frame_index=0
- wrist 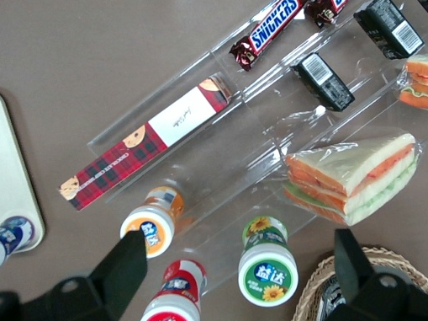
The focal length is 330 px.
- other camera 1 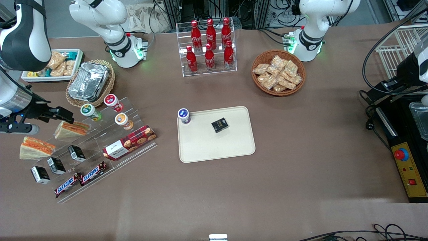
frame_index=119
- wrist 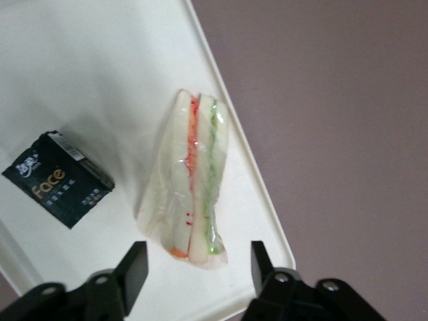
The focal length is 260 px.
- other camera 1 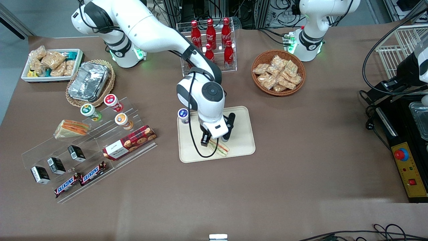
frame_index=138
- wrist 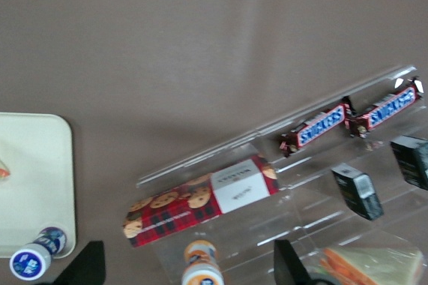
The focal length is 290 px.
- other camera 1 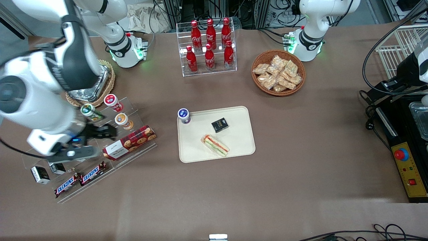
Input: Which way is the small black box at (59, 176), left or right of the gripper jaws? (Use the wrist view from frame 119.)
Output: left
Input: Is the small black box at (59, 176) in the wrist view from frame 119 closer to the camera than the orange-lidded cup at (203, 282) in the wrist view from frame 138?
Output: yes
